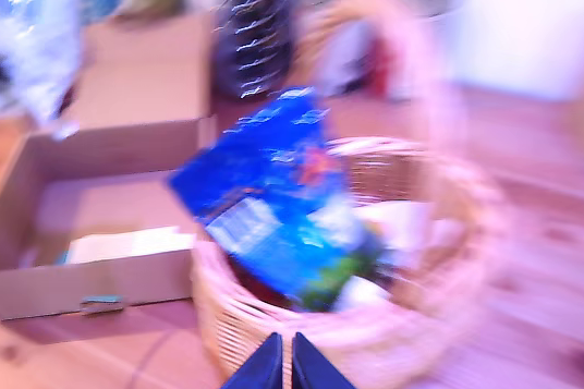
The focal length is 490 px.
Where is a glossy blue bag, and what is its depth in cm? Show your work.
Pixel: (271, 209)
Endpoints: (232, 257), (340, 169)
Span in the image = sqrt((340 - 232)**2 + (257 - 169)**2) = 139 px
Actual span ~ 9.4 cm
Distance from the camera = focal length * actual span / span in the image = 490 * 9.4 / 139 = 33.1 cm
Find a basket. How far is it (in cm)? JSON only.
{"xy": [435, 306], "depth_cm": 29.6}
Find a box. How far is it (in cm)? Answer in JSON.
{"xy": [22, 198], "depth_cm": 50.9}
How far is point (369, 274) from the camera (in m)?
0.327
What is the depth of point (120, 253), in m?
0.495
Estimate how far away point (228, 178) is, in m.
0.319
